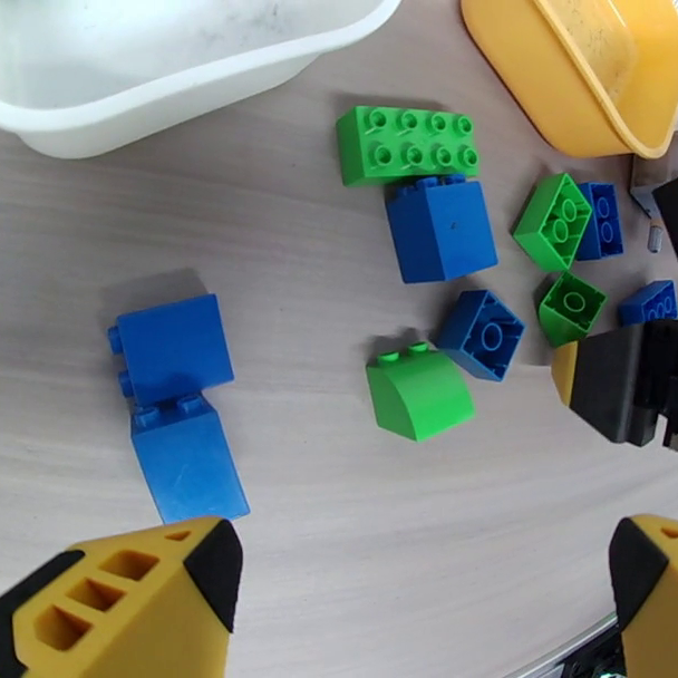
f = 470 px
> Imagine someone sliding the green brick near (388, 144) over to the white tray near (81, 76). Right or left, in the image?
Left
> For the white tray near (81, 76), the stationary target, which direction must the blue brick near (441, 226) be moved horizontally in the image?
Left
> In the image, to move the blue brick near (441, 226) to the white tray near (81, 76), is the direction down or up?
Up
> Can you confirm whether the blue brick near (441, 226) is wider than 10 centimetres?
No
